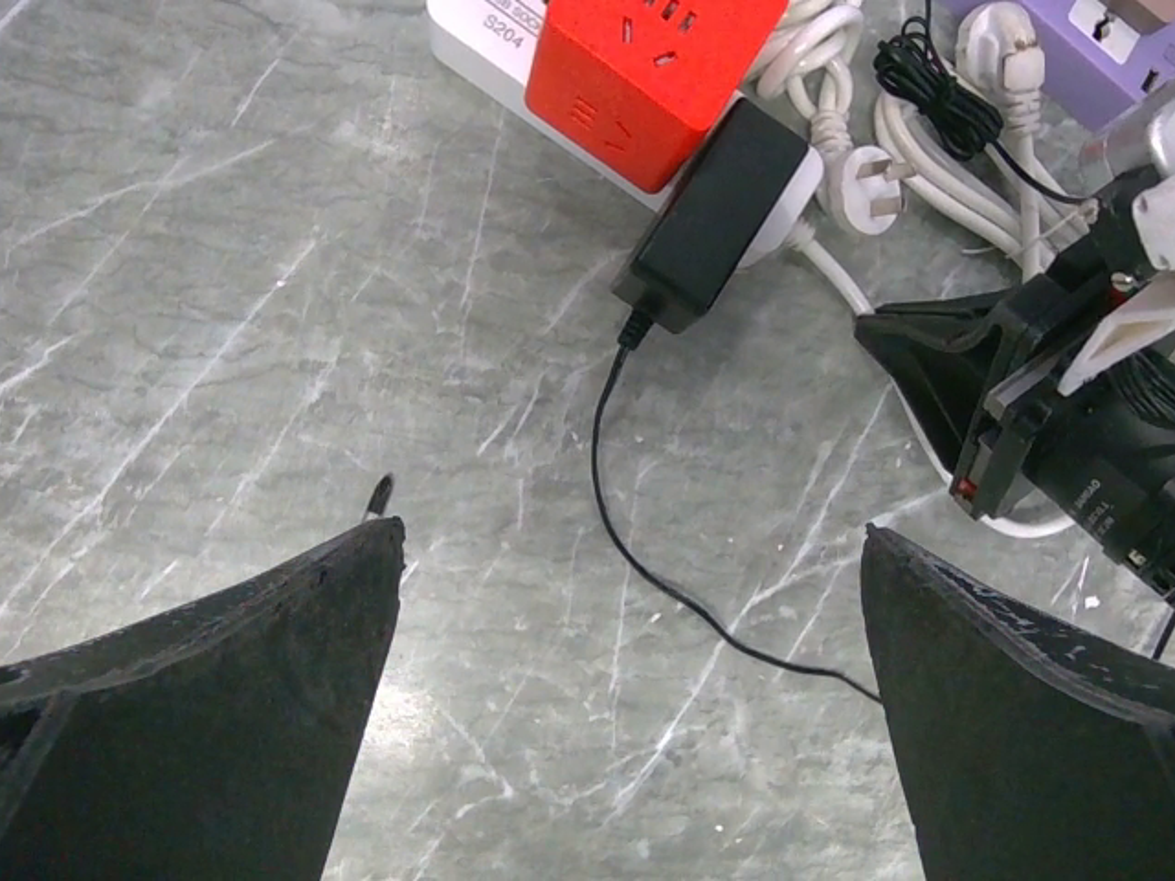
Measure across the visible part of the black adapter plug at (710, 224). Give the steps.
Real size ≈ 2.9 cm
Opposite edges: (671, 199), (747, 247)
Size in the image = √((747 − 671)² + (247 − 199)²) = 90 px
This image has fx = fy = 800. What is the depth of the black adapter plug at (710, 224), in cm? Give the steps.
Depth = focal length × real size / size in the image = 800 × 2.9 / 90 = 25.8 cm
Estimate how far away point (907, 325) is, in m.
0.313
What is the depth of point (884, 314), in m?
0.332
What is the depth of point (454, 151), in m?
0.314
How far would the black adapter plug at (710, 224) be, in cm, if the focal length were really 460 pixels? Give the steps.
Depth = focal length × real size / size in the image = 460 × 2.9 / 90 = 14.8 cm
